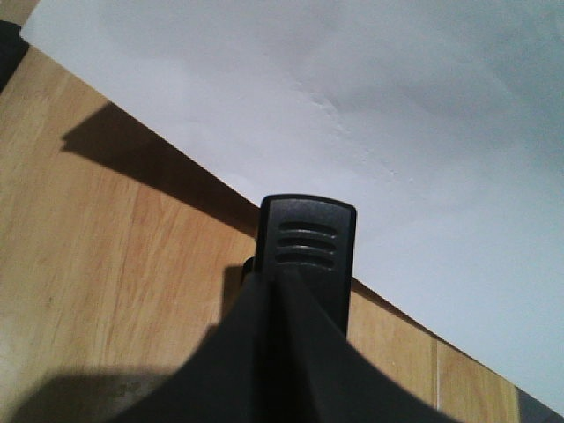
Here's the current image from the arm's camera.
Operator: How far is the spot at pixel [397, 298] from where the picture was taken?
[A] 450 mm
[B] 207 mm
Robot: B
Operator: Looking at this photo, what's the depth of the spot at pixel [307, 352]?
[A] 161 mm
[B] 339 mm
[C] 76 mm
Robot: C
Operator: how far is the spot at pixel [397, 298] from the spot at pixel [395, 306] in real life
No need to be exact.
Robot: 4 mm
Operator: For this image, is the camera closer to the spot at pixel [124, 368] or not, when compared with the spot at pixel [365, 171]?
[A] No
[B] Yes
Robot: B
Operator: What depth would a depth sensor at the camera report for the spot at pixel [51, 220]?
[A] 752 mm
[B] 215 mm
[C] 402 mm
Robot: B
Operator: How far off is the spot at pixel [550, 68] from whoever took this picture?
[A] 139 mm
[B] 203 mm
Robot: B
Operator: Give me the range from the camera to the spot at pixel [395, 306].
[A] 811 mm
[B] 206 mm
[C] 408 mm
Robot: B
